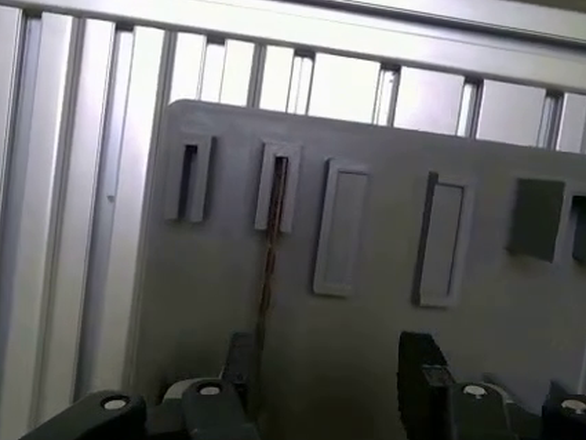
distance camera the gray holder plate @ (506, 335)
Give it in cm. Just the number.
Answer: 25.3
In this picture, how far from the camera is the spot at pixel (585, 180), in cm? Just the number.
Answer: 24.7
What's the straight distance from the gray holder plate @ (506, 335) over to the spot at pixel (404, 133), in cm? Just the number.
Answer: 10.5
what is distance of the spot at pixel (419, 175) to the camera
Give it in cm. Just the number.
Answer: 23.9
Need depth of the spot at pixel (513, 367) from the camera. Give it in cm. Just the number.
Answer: 25.5
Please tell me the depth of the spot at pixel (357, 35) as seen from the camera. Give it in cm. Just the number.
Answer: 24.0
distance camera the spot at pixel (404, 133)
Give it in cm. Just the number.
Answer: 23.7
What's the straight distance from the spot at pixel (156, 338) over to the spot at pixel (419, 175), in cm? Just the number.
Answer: 13.6
